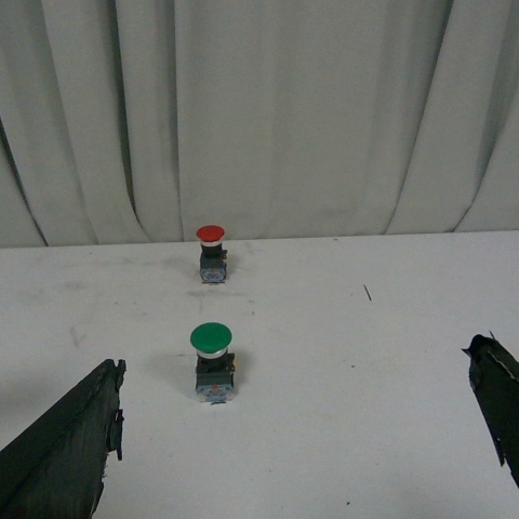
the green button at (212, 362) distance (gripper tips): 30.5 cm
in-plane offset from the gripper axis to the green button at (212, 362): 3.8 cm to the left, 20.6 cm down
